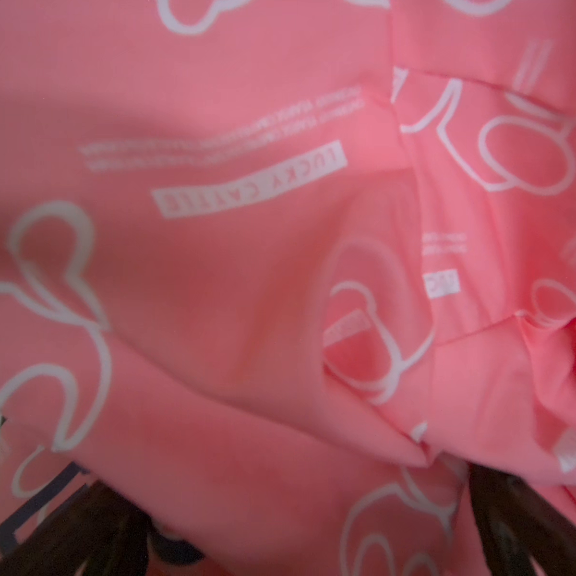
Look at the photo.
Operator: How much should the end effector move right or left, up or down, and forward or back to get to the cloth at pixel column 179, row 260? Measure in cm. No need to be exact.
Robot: left: 2, up: 6, back: 1
